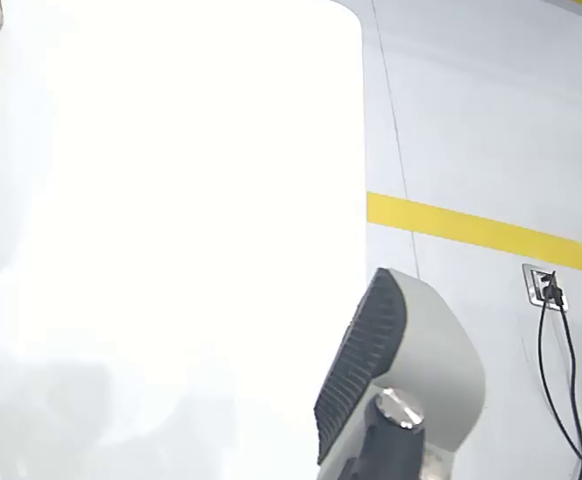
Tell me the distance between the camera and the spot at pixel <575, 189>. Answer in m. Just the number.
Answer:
1.409
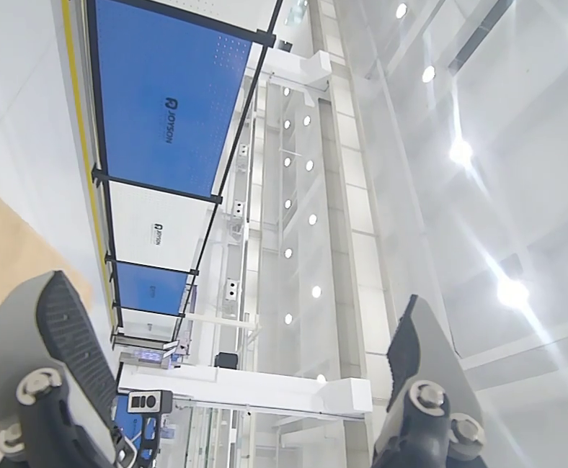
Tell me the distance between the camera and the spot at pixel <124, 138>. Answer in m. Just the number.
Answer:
2.719
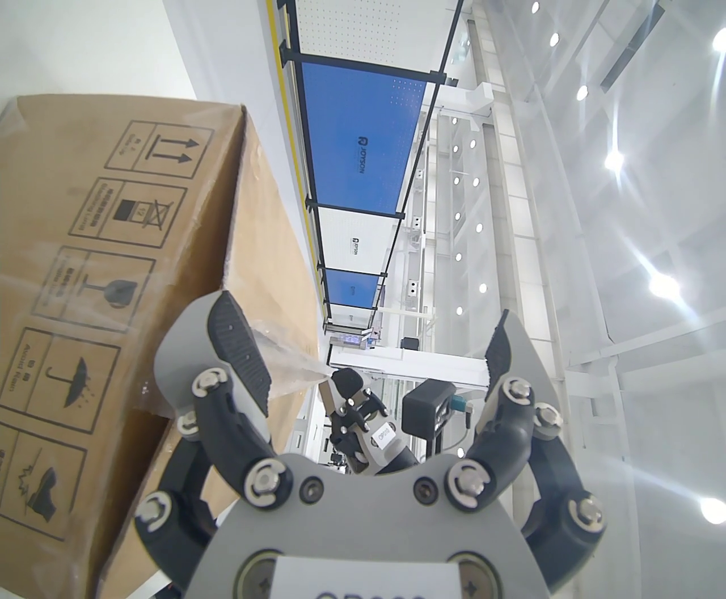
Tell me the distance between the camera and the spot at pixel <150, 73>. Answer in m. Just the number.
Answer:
0.247
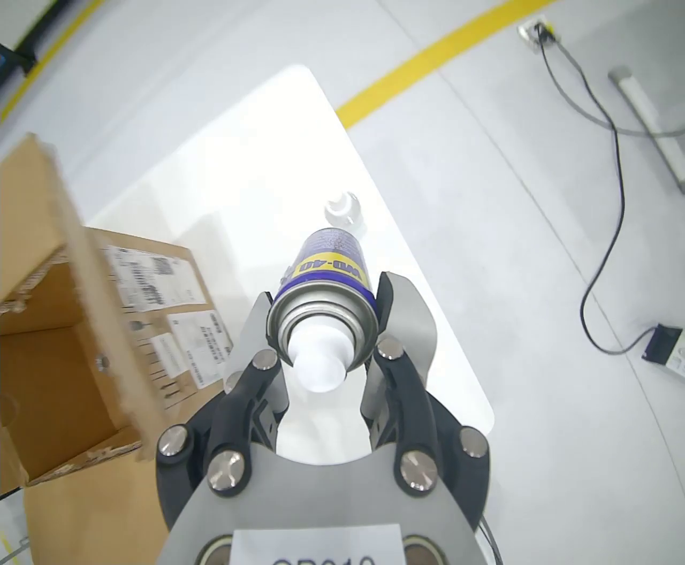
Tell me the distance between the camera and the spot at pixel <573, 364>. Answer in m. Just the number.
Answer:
0.786
